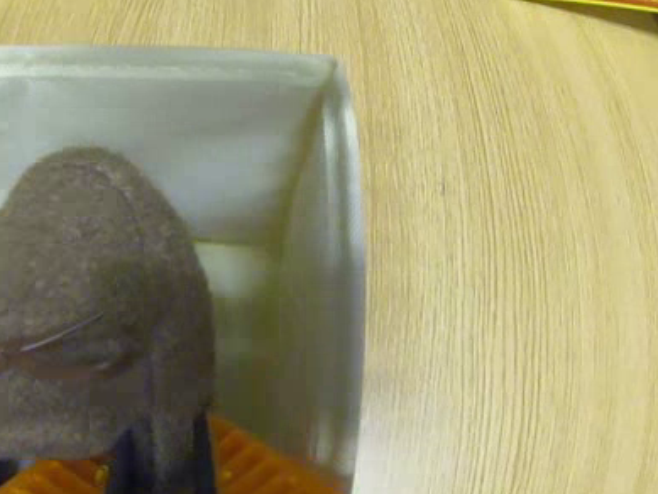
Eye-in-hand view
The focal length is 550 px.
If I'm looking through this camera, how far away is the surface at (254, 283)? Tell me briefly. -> Approximately 274 millimeters.
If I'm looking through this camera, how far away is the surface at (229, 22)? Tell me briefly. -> Approximately 368 millimeters.
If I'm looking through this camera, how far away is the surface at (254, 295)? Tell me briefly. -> Approximately 272 millimeters.
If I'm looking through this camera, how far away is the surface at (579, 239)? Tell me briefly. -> Approximately 358 millimeters.
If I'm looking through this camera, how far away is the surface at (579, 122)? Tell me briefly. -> Approximately 397 millimeters.
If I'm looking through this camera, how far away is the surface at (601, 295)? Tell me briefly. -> Approximately 347 millimeters.
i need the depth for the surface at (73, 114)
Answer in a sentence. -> That's 170 millimeters.
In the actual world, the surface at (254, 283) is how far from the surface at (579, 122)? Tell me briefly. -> 296 millimeters or so.
